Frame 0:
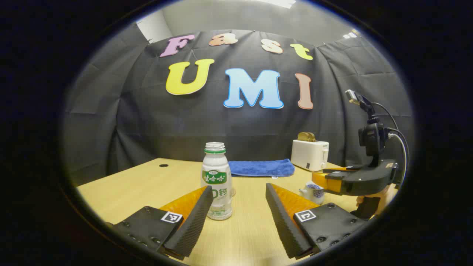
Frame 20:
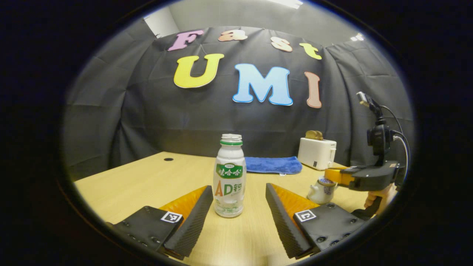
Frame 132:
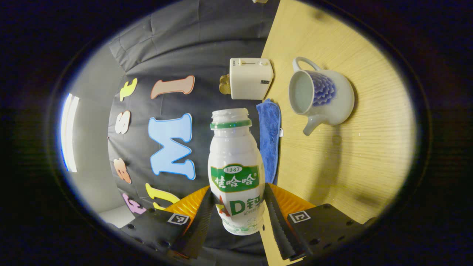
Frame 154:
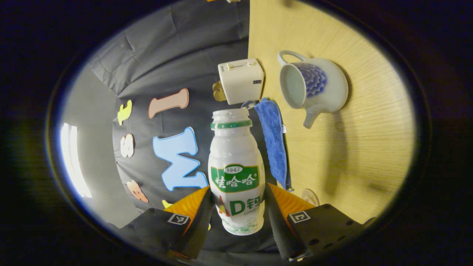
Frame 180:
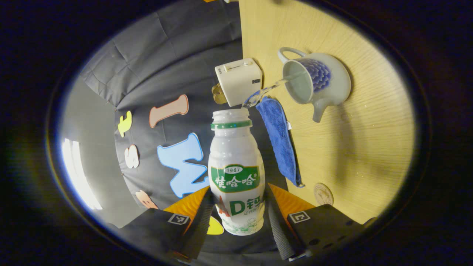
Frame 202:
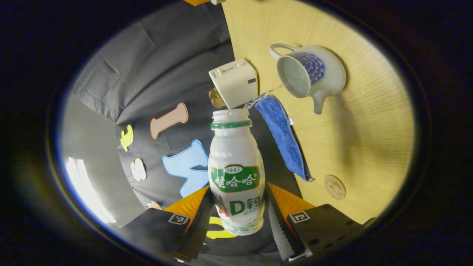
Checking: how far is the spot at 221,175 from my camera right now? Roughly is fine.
Looks like 10cm.
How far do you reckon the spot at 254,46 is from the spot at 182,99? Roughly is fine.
Roughly 57cm.
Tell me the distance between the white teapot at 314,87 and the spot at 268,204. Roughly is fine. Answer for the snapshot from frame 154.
They're about 15cm apart.
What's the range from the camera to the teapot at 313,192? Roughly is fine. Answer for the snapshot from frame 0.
Maybe 21cm.
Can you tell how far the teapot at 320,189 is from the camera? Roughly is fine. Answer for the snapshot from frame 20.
The teapot at 320,189 sits about 21cm away.
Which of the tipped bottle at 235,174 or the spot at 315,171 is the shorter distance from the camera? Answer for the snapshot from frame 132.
The closer one is the tipped bottle at 235,174.
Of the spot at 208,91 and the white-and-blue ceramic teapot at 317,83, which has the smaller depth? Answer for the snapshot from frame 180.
The white-and-blue ceramic teapot at 317,83 is closer.
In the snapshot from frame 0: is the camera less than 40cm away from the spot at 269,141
Nope.
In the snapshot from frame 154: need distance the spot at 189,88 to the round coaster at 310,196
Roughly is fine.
Best guess: 83cm.
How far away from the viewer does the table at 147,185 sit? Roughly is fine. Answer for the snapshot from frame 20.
The table at 147,185 sits about 28cm away.
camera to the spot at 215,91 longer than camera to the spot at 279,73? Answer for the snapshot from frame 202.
Yep.
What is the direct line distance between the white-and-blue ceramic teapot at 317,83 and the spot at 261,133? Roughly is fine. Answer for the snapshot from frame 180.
I get 52cm.
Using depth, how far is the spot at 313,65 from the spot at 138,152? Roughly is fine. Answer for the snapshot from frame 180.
Looks like 103cm.
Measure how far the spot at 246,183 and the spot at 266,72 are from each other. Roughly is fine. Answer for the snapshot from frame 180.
Around 41cm.
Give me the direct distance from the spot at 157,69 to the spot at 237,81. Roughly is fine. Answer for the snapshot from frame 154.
Roughly 71cm.
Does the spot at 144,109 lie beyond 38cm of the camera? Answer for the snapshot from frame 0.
Yep.
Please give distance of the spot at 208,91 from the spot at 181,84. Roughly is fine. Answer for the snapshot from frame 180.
Just about 23cm.
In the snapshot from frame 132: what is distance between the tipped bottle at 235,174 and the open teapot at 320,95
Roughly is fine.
Close to 12cm.
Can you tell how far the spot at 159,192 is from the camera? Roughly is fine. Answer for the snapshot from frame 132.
Its depth is about 56cm.
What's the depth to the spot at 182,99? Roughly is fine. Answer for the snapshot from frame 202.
Looks like 66cm.
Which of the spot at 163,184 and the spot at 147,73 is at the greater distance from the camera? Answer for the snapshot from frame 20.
Farther: the spot at 147,73
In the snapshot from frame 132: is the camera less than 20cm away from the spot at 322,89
Yep.
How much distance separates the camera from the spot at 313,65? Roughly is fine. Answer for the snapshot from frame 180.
I'd say 8cm.
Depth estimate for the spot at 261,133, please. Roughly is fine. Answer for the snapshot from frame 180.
It's about 60cm away.
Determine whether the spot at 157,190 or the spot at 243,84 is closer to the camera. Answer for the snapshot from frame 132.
The spot at 243,84 is closer to the camera.
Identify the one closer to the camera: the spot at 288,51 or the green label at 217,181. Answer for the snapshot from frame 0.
That would be the green label at 217,181.
